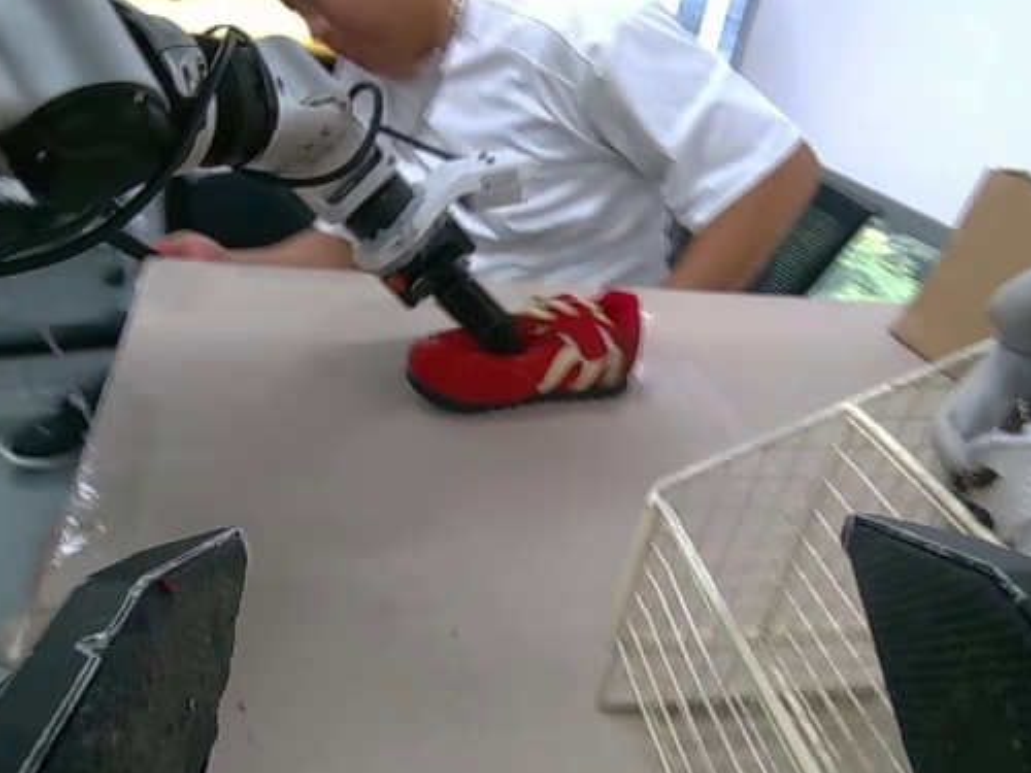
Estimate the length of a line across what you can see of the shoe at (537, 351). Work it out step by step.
Actual size ≈ 14.8 cm
Edge pixels: (408, 366), (637, 340)
Size in the image = √((637 - 408)² + (366 - 340)²) = 230 px
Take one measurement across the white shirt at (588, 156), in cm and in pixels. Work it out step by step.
Actual size ≈ 29.5 cm
Edge pixels: (455, 35), (665, 227)
Size in the image = √((665 - 455)² + (227 - 35)²) = 285 px
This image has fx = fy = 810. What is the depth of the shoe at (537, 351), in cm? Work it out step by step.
Distance = focal length · actual size / size in the image = 810 · 14.8 / 230 = 52.1 cm
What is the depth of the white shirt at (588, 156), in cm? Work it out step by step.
Distance = focal length · actual size / size in the image = 810 · 29.5 / 285 = 83.8 cm
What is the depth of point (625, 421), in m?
0.52
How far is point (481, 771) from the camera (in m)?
0.29
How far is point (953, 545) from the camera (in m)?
0.08
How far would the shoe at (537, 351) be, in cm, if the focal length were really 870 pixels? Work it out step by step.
Distance = focal length · actual size / size in the image = 870 · 14.8 / 230 = 56.0 cm
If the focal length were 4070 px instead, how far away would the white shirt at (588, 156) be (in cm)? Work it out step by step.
Distance = focal length · actual size / size in the image = 4070 · 29.5 / 285 = 421.3 cm
